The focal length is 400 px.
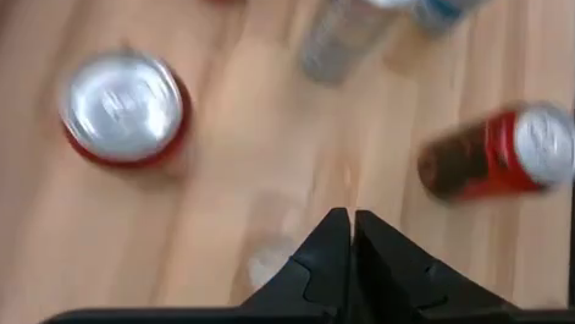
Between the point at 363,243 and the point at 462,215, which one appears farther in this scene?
the point at 462,215

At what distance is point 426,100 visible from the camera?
369mm

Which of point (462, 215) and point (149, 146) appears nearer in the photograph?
point (149, 146)

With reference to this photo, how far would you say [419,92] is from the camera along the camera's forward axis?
36.9 cm

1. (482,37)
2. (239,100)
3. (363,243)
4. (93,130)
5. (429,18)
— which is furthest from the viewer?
(482,37)

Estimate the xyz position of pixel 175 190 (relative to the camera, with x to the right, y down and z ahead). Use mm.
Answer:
(-86, 22, 314)

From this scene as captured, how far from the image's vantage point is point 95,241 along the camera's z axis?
0.976 ft

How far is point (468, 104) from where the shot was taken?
14.87 inches

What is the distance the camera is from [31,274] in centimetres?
28.7

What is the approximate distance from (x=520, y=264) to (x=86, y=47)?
0.425m

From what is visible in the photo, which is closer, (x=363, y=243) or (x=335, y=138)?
(x=363, y=243)

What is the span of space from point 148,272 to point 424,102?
0.918 feet

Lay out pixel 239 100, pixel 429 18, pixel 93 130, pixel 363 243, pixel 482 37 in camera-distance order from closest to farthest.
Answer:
pixel 363 243 < pixel 93 130 < pixel 239 100 < pixel 429 18 < pixel 482 37

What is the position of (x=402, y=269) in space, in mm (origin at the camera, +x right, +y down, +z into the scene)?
(20, 19, 69)

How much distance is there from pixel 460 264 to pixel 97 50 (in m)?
0.357

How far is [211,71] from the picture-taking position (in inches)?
13.17

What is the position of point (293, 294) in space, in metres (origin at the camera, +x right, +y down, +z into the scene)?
(0.001, 0.020, 0.062)

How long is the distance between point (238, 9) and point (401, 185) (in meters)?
0.212

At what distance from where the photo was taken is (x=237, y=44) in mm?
342

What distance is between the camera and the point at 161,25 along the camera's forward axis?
333 millimetres

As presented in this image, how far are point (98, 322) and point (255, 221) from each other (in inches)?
11.34

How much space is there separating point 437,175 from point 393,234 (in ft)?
0.852

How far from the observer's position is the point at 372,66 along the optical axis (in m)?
0.365
